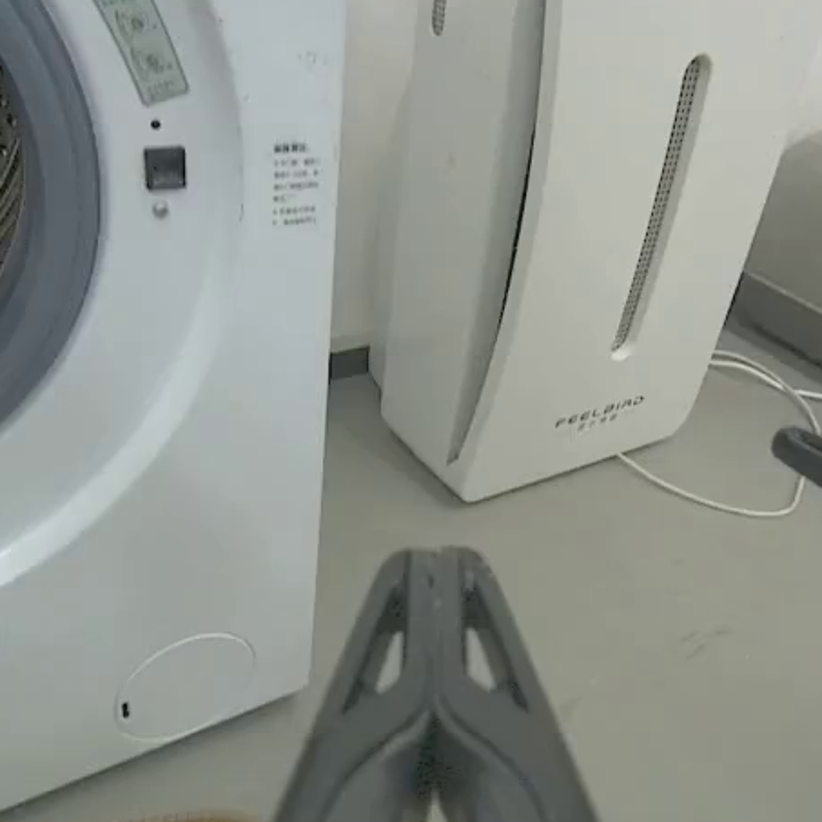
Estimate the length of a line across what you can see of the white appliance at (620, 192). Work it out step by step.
Real size ≈ 40.5 cm
Opposite edges: (399, 164), (759, 210)
Apparent size = √((759 - 399)² + (210 - 164)²) = 363 px
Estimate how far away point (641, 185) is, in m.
0.877
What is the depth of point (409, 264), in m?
0.999
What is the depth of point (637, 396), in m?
1.110
